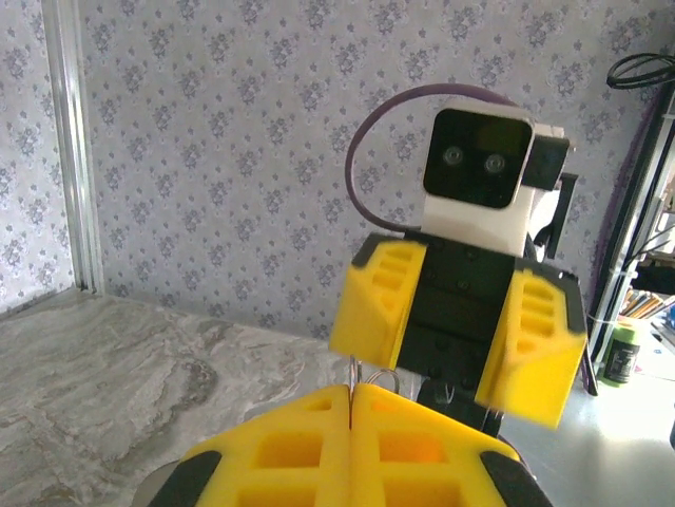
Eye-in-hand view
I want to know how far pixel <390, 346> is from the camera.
12.7 cm
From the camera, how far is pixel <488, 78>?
65.1 cm
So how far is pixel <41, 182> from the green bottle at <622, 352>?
109.7 cm
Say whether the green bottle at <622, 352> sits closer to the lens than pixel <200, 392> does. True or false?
false
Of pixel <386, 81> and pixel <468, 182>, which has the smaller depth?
pixel <468, 182>
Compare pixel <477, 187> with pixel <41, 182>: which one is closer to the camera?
pixel <477, 187>
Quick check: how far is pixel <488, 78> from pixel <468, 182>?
56.1 cm
